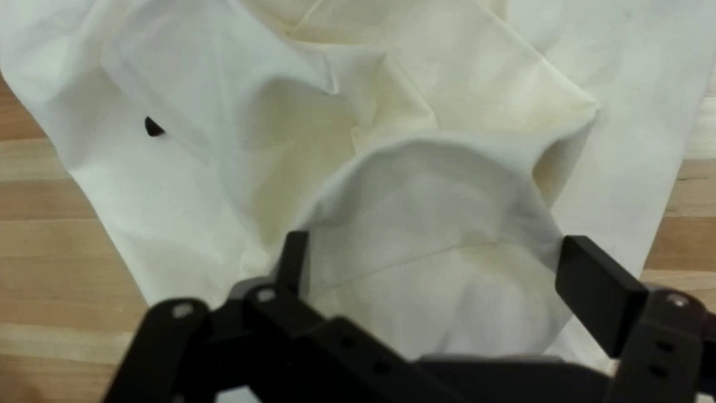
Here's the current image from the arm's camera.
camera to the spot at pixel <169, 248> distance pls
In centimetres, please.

Depth: 28.1 cm.

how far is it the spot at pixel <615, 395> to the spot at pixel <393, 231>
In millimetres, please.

My estimate is 123 mm.

